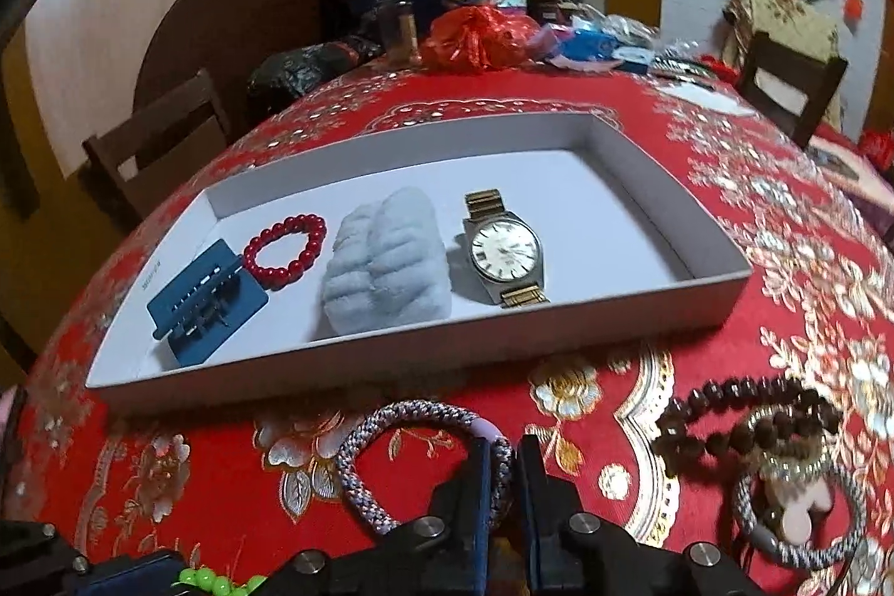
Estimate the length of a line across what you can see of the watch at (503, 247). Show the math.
Physical size: about 3.5 cm
Endpoints: (467, 254), (540, 241)
Apparent size = sqrt((540 - 467)^2 + (254 - 241)^2) = 74 px
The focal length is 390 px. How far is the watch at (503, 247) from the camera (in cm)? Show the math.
Depth = focal length * physical size / apparent size = 390 * 3.5 / 74 = 18.4 cm
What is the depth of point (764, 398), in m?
0.132
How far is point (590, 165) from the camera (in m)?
0.265
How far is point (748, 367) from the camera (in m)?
0.149
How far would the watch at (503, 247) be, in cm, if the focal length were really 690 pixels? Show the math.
Depth = focal length * physical size / apparent size = 690 * 3.5 / 74 = 32.6 cm
